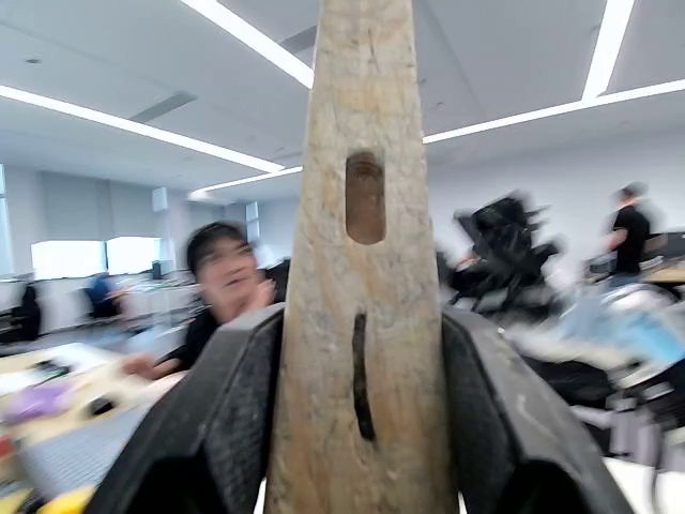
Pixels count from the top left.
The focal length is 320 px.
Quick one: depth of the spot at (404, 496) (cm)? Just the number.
6.7

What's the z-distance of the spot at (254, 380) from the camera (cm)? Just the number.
6.5

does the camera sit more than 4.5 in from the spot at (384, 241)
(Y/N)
N

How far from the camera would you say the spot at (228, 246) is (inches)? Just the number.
32.8

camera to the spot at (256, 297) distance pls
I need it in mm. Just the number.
879

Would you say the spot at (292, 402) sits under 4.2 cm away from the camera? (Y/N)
N

